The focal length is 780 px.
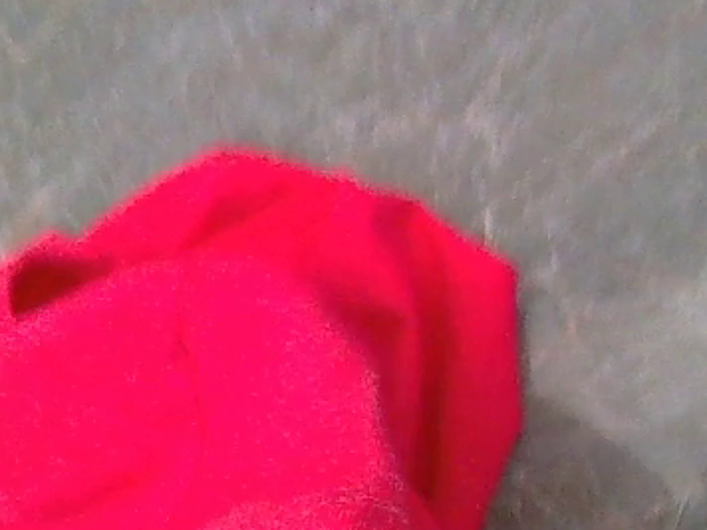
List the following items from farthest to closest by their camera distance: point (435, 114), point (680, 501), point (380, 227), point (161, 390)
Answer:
1. point (435, 114)
2. point (380, 227)
3. point (161, 390)
4. point (680, 501)

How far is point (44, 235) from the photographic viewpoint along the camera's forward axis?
404mm

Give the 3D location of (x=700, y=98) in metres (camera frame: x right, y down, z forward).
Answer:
(0.123, -0.059, 0.271)

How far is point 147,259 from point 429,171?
119 millimetres

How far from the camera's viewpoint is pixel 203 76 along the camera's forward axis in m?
0.38

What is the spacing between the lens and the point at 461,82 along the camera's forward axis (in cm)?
31.7

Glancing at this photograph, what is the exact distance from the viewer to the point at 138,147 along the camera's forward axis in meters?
0.39

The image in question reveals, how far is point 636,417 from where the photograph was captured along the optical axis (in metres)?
0.25

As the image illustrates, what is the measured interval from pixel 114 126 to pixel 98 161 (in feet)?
0.06

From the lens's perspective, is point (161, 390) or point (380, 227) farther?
point (380, 227)

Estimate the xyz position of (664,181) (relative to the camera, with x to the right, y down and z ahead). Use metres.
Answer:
(0.110, -0.029, 0.270)

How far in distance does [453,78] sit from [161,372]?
0.536 ft

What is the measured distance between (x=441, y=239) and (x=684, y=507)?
0.410 feet

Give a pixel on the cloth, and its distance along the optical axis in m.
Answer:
(151,453), 0.261 m

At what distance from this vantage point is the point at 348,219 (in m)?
0.29

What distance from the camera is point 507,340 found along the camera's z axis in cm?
27.5

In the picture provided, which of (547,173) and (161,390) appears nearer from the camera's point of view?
(161,390)

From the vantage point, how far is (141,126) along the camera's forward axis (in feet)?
1.28
